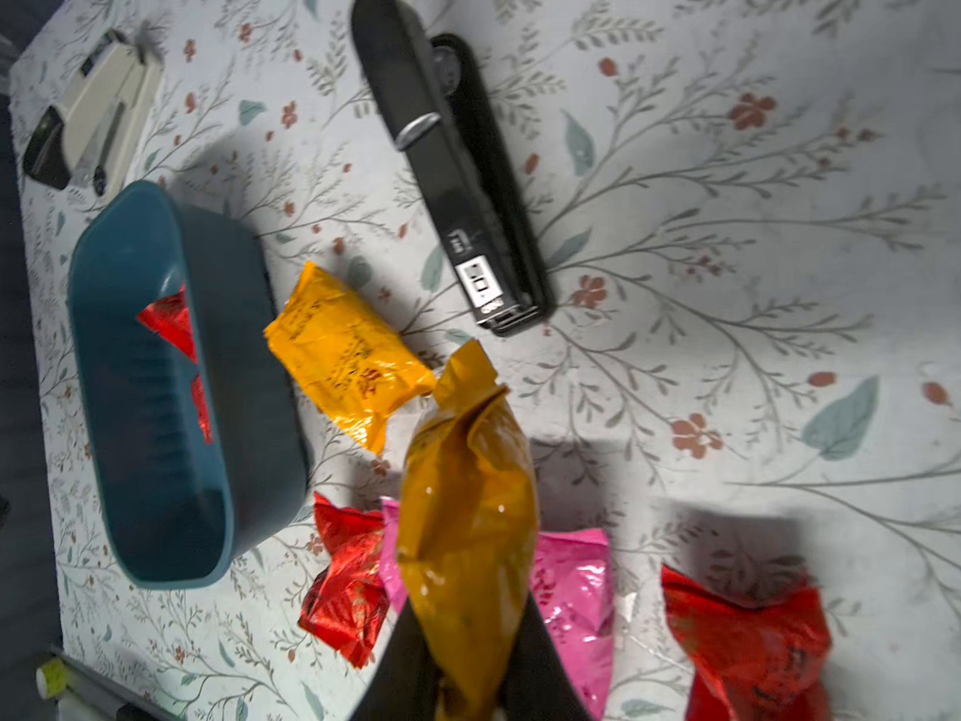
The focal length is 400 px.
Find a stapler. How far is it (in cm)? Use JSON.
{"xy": [85, 136], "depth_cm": 34.8}
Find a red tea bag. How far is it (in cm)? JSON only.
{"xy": [165, 316], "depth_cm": 30.2}
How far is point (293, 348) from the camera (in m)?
0.24
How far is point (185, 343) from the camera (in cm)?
30.5
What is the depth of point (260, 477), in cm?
25.2
